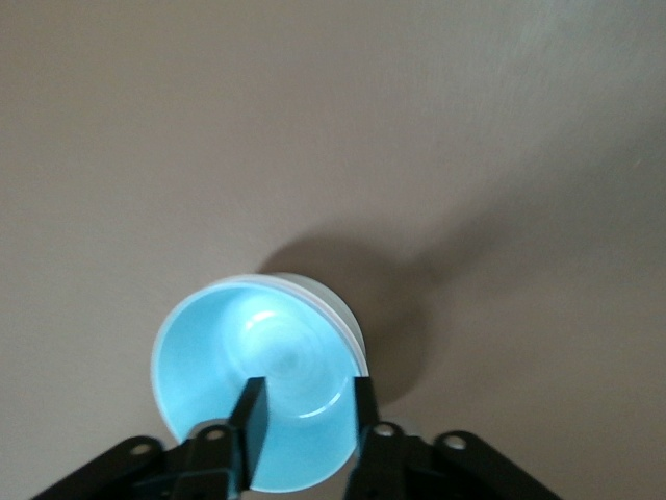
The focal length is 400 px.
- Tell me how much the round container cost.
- Can't tell from the photo
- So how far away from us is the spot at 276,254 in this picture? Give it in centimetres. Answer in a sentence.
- From the viewpoint of this photo, the spot at 276,254 is 24.4 cm away.
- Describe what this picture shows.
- A black two-fingered gripper is positioned at a round container with a light blue interior and a whitish outside, on a plain greyish-beige surface with a shadow beside it.
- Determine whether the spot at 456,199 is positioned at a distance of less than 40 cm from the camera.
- yep
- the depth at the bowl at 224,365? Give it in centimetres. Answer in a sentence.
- The bowl at 224,365 has a depth from the camera of 23.3 cm.
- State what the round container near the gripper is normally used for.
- Holding food or drink
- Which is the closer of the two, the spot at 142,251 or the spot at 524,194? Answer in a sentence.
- Of the spot at 142,251 and the spot at 524,194, the lower depth value goes to the spot at 524,194.
